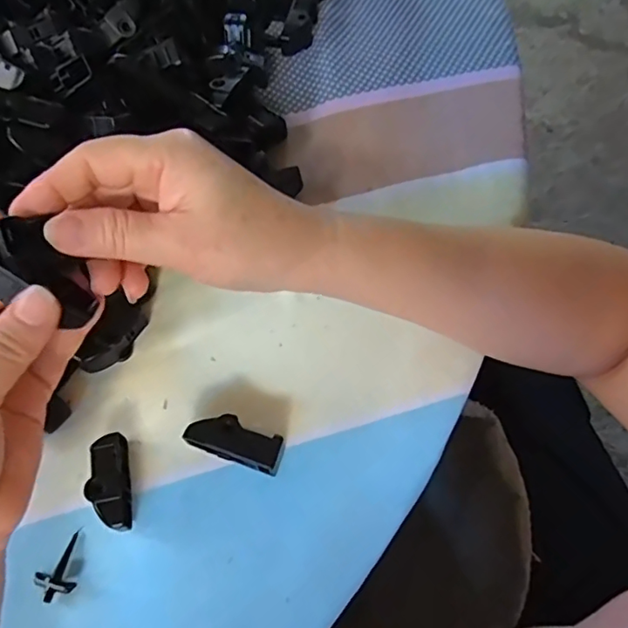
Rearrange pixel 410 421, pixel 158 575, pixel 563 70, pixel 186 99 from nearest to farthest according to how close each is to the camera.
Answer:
pixel 158 575 → pixel 410 421 → pixel 186 99 → pixel 563 70

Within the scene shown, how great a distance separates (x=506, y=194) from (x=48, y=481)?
0.315 m

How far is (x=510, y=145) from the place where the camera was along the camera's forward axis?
38.2 cm

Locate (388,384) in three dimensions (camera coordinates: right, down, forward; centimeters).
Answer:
(4.1, 3.9, 30.4)

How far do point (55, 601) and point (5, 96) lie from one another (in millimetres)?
258

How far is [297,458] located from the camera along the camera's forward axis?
0.290 metres

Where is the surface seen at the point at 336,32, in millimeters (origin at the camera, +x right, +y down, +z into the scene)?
(18, -222, 435)

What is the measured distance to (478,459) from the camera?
0.503 metres

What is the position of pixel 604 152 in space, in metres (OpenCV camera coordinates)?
(0.755, -0.420, 1.431)

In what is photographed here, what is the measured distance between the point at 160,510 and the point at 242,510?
1.63 inches

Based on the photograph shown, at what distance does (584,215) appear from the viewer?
134.5 centimetres

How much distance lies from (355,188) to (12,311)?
22.3 centimetres

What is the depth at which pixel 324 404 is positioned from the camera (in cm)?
30.4

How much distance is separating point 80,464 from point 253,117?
0.237 meters

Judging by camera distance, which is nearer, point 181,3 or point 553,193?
point 181,3

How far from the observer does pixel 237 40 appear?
1.252 feet

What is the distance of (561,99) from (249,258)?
1563 mm

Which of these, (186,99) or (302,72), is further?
(302,72)

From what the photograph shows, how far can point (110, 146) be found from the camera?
222mm

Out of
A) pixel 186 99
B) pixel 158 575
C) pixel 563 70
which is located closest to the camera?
pixel 158 575

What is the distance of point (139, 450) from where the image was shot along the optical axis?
0.291 metres

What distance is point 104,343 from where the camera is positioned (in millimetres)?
295

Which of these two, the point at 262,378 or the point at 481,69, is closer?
the point at 262,378
